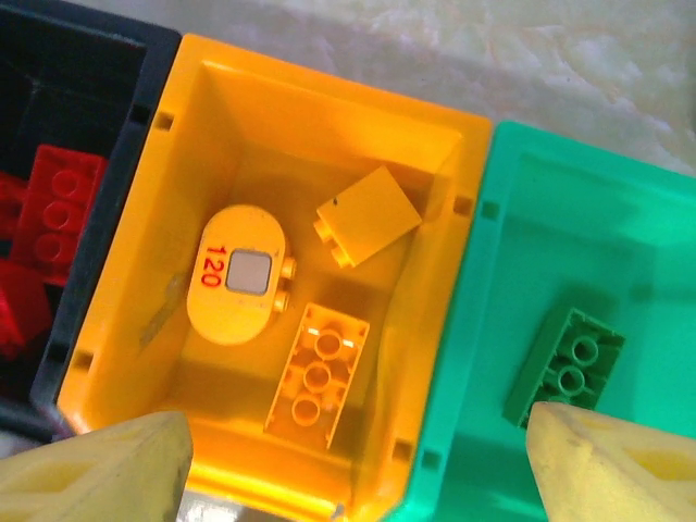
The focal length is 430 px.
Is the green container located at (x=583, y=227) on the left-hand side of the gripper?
no
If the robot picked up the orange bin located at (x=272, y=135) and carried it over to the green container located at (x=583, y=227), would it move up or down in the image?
down
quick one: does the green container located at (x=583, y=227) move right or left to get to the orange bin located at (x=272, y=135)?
left
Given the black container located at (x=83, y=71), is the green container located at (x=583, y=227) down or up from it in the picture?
down
